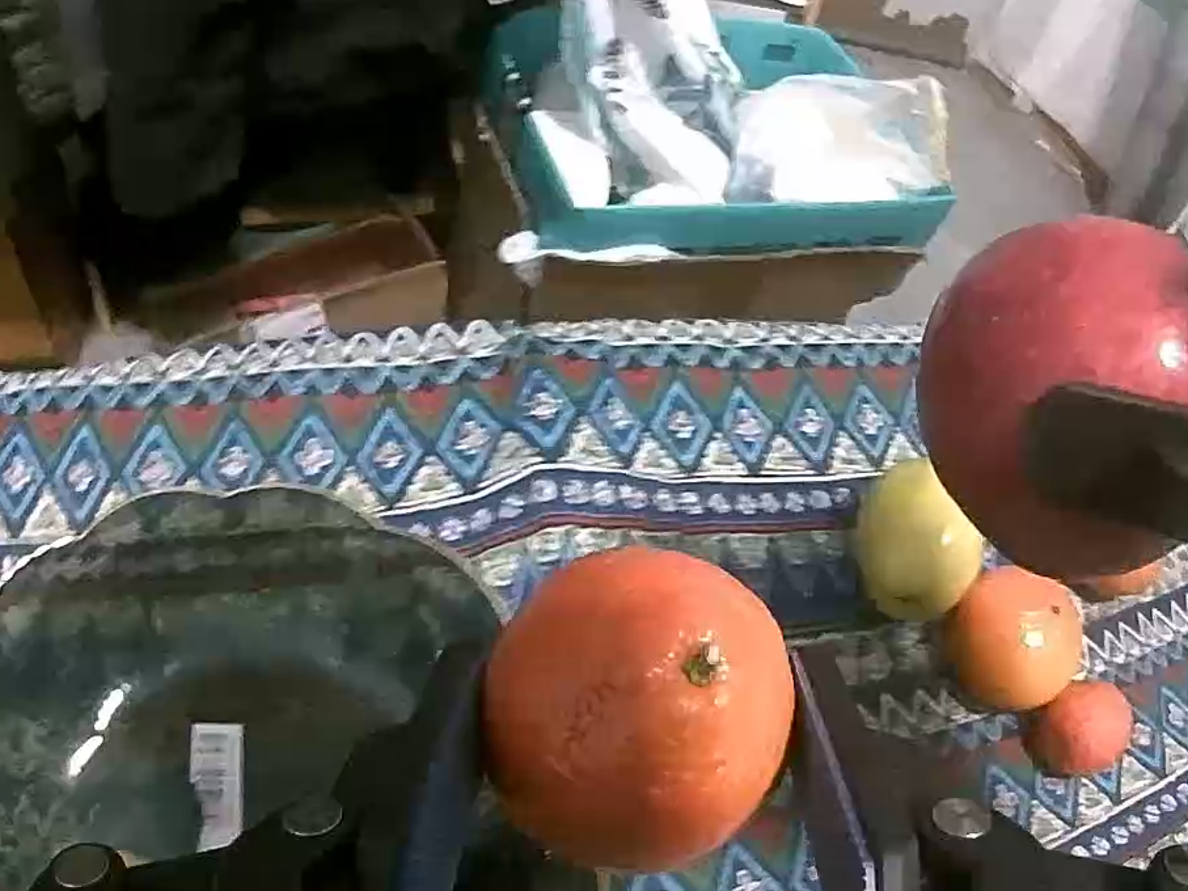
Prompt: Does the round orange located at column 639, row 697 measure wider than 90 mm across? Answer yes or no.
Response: No.

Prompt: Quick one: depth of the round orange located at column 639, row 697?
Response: I'd estimate 9 cm.

